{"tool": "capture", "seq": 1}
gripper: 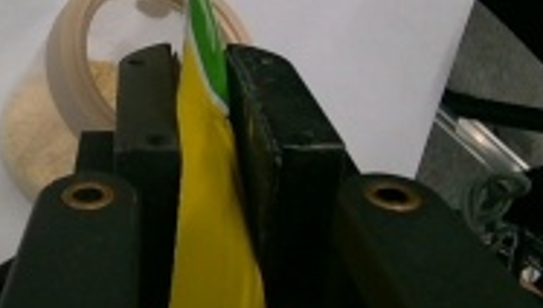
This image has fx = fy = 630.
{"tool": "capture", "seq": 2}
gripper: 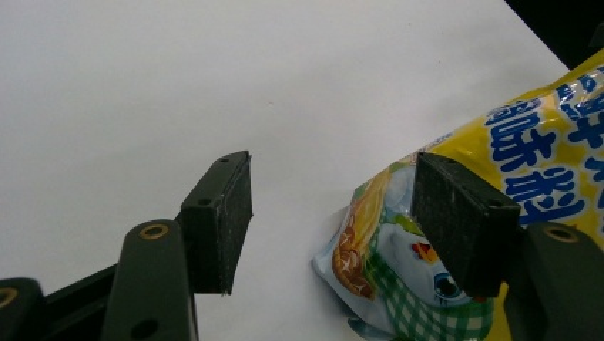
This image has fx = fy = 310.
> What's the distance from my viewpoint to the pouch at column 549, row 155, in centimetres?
11.2 centimeters
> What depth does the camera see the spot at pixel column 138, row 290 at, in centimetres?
5.3 centimeters
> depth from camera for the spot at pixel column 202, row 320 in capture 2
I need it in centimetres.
15.5 centimeters
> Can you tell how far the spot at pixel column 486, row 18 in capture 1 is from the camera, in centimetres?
162.6 centimeters
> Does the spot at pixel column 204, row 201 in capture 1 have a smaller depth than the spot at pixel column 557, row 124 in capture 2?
yes
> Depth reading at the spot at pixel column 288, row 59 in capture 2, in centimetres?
26.2 centimeters
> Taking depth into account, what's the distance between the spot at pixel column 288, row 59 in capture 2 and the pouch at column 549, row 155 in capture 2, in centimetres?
20.2 centimeters
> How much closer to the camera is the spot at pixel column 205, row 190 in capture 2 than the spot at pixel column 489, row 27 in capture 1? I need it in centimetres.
155.6 centimeters
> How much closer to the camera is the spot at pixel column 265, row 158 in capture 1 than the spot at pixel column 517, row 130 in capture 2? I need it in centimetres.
3.5 centimeters
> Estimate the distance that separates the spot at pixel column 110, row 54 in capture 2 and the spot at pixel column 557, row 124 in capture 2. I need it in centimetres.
24.4 centimeters
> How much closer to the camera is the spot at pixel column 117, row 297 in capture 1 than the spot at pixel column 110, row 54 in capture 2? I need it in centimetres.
14.3 centimeters
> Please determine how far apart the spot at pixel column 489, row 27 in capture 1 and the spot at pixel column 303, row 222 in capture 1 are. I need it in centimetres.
166.2 centimeters
